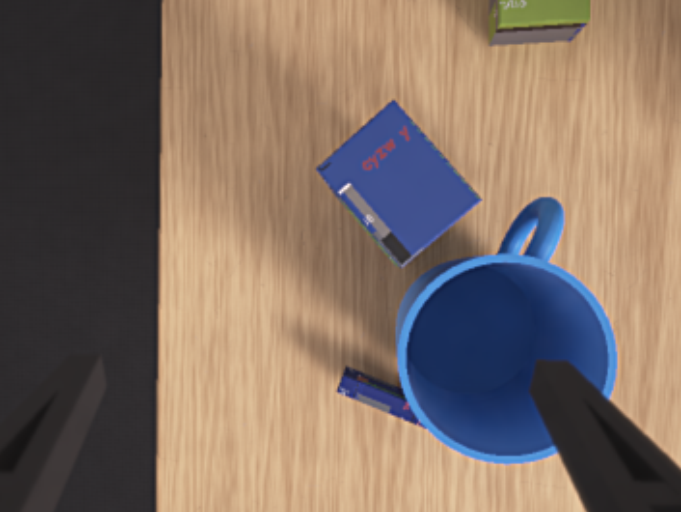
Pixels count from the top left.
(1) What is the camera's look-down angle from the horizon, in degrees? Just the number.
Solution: 86
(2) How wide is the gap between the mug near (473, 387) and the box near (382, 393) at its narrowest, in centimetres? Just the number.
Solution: 0.5
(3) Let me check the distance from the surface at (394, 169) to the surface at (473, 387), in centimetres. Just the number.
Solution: 15.7
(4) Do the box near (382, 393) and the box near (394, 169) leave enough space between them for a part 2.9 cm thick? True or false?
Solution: true
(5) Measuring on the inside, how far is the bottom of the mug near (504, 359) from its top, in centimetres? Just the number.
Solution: 10.5
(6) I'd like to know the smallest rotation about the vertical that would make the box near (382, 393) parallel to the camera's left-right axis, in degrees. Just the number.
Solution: 21
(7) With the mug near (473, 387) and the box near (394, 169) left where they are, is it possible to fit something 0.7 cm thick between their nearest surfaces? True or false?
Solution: true
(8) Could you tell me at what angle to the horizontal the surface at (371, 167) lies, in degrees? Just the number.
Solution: 0
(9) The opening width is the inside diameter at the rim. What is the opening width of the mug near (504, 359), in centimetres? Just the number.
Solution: 7.4
